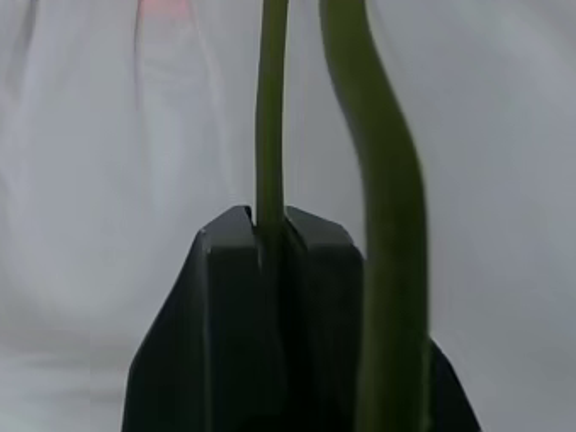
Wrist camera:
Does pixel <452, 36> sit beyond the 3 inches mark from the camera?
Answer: Yes.
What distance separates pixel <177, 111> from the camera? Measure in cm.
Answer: 21.8 centimeters.
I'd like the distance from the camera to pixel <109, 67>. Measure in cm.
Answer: 22.7 centimeters.
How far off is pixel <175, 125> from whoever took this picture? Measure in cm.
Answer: 21.7 centimeters.
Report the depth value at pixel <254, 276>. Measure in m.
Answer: 0.074 meters.
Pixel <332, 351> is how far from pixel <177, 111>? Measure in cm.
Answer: 16.4 centimeters.
